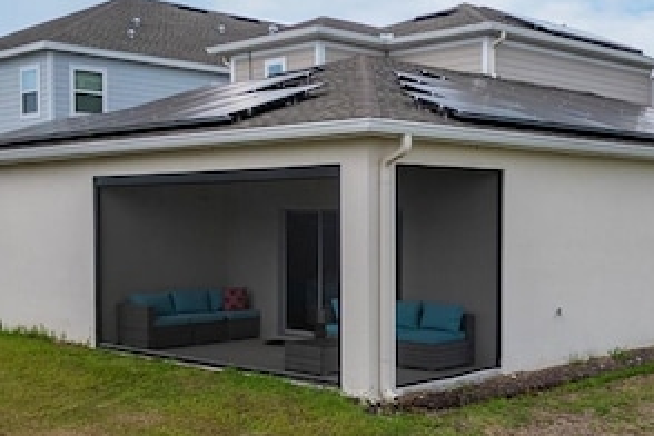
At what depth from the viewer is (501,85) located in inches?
593

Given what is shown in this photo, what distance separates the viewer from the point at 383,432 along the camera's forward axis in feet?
26.4

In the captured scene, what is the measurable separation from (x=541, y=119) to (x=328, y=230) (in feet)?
12.6

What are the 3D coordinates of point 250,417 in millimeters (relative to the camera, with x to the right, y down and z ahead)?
(-707, 1856, 8817)

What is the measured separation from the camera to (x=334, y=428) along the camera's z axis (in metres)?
8.22

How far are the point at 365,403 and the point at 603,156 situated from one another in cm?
465

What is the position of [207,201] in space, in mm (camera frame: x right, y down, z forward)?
(-1841, -256, 14907)

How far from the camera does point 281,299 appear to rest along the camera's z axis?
561 inches

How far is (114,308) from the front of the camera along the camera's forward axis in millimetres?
13262

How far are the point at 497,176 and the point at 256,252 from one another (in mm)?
5339

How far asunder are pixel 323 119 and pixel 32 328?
272 inches

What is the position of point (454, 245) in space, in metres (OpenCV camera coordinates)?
(1.55, 0.34, 11.34)

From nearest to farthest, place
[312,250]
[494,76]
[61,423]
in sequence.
[61,423] < [312,250] < [494,76]

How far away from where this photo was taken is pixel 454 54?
17220 millimetres

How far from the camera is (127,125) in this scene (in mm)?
12903

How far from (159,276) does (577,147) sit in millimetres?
6499

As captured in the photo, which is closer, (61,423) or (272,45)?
(61,423)

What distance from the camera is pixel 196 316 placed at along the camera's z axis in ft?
44.6

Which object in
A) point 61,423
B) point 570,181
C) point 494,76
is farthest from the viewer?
point 494,76

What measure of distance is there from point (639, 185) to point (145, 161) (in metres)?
6.30

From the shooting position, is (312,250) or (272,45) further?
(272,45)

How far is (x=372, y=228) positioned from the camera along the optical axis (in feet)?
29.5

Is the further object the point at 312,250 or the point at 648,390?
the point at 312,250
